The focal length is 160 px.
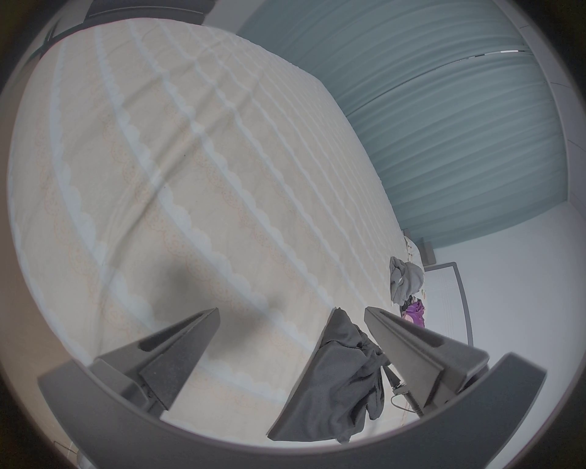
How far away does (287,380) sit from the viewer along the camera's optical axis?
150 mm

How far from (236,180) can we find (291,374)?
0.809ft

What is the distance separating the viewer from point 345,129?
2.484 ft

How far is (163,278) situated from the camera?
0.102m

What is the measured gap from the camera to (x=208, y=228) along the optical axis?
0.141 metres

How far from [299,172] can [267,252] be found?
16.9cm

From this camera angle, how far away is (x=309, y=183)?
29.0cm

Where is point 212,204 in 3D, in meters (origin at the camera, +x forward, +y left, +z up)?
(0.150, 0.081, 0.031)

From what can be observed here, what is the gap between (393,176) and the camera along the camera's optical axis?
1.299 m

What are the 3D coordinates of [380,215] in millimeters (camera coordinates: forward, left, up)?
(695, -422, 92)

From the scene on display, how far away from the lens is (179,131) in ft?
0.435

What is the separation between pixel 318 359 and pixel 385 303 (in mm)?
395

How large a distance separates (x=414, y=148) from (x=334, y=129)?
3.524 feet

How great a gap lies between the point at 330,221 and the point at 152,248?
0.927 feet

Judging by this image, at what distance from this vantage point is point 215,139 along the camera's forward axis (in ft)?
0.547

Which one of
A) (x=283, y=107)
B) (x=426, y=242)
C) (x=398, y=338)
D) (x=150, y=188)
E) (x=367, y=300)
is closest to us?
(x=398, y=338)

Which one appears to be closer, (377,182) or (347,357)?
(347,357)

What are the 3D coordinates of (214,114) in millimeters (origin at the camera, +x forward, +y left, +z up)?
(170, 107, 164)

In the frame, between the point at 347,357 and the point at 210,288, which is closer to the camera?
the point at 210,288

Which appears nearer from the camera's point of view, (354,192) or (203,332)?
(203,332)

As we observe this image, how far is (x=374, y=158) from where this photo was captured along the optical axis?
4.223 feet

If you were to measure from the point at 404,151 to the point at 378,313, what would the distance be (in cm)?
161.0

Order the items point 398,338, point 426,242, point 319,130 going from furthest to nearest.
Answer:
1. point 426,242
2. point 319,130
3. point 398,338
